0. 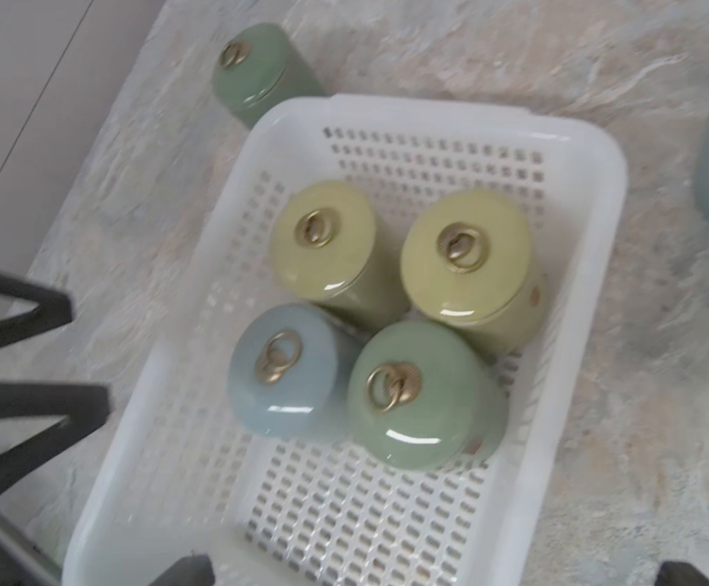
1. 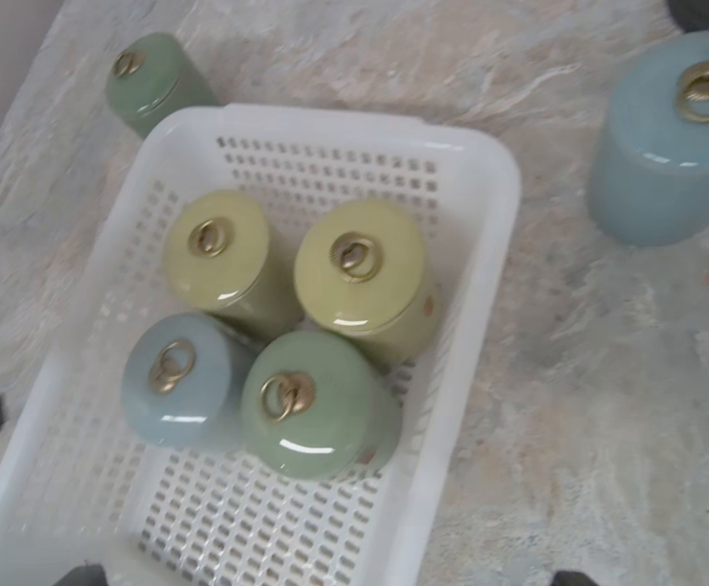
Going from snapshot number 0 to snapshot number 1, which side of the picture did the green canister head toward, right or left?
Left
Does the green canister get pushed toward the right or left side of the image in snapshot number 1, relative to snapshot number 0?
Left
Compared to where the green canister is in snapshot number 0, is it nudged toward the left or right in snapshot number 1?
Left
